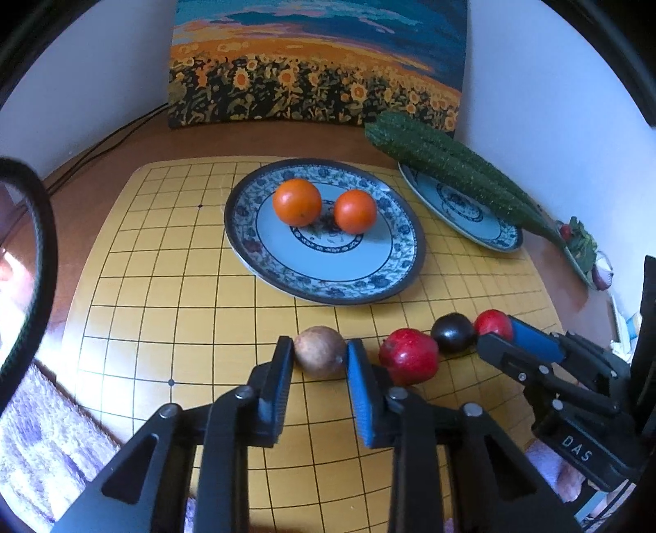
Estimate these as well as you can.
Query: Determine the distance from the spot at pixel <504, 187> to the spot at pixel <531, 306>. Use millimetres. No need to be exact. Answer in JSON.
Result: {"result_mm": 146}
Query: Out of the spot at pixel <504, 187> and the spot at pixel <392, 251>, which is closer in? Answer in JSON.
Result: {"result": "spot at pixel <392, 251>"}
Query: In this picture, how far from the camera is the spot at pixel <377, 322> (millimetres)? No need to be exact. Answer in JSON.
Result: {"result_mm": 150}
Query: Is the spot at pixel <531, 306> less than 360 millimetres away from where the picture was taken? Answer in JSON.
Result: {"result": true}
